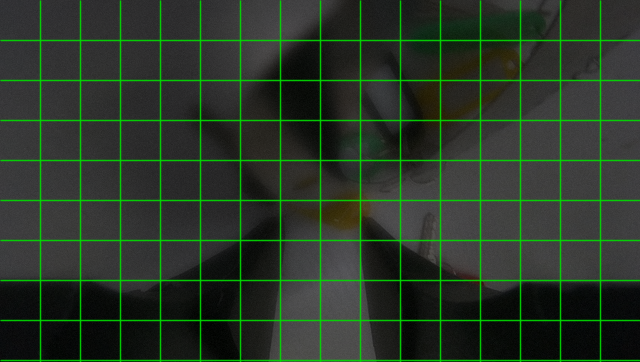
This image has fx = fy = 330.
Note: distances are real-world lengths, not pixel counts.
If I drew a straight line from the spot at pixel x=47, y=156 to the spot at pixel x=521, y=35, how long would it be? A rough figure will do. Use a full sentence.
The segment joining the spot at pixel x=47, y=156 and the spot at pixel x=521, y=35 has a length of 0.18 meters.
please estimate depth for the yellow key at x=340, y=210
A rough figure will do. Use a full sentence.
In this image, the depth of the yellow key at x=340, y=210 is roughly 0.15 meters.
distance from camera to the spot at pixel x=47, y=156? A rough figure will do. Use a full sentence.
The spot at pixel x=47, y=156 appears at a camera distance of 0.11 meters.
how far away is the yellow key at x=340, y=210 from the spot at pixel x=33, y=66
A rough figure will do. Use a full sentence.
distance from the spot at pixel x=33, y=66 to the yellow key at x=340, y=210 is roughly 0.12 meters
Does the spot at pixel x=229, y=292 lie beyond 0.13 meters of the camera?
No.
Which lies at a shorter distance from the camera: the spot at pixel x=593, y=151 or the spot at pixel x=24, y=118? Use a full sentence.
Of the spot at pixel x=593, y=151 and the spot at pixel x=24, y=118, the one in front from the camera's view is the spot at pixel x=24, y=118.
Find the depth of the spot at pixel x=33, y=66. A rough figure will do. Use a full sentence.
The spot at pixel x=33, y=66 appears at a camera distance of 0.10 meters.
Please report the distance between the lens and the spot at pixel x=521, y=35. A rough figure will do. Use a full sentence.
From the lens, the spot at pixel x=521, y=35 is about 0.13 meters away.
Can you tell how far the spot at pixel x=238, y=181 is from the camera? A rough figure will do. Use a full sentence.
Relative to the camera, the spot at pixel x=238, y=181 sits at a depth of 0.13 meters.
